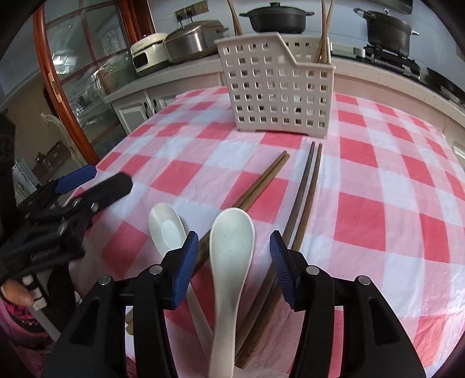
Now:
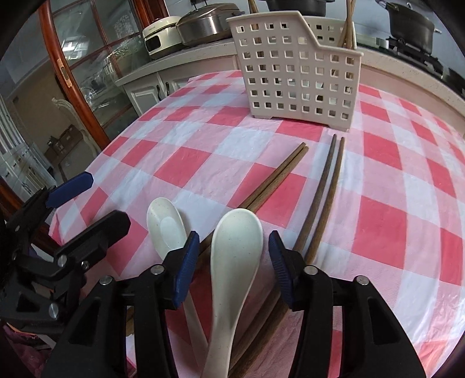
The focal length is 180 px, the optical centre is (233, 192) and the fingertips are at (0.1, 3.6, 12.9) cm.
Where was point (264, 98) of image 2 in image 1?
[248, 113]
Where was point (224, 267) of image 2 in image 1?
[222, 260]
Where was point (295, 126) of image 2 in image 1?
[277, 137]
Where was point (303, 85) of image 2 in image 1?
[283, 99]
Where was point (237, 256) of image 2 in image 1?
[233, 250]
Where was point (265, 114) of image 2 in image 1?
[250, 127]
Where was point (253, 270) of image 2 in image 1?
[248, 261]
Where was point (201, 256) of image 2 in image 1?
[201, 251]
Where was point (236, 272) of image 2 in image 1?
[233, 263]
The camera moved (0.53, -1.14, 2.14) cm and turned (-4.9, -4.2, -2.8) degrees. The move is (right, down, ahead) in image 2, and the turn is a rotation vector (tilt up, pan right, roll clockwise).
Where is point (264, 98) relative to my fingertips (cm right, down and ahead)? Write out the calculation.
Same point in image 1: (248, 113)
Lens distortion: too large to triangulate
Depth by eye ≈ 21.0 cm
Right of the camera ≈ 4.0 cm
Down from the camera ≈ -12.3 cm
Offset = (right, down, depth) - fingertips = (4.0, -12.3, 21.0) - (0.1, 3.6, 12.9) = (3.9, -15.9, 8.1) cm
If I closed now, would that point be between the fingertips? no
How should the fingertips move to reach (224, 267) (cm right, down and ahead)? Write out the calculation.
Same point in image 1: (222, 260)
Lens distortion: too large to triangulate
Depth by eye ≈ 11.4 cm
Right of the camera ≈ -0.6 cm
Down from the camera ≈ 5.1 cm
Offset = (right, down, depth) - fingertips = (-0.6, 5.1, 11.4) - (0.1, 3.6, 12.9) = (-0.7, 1.5, -1.5) cm
If I closed now, would that point be between the fingertips? maybe
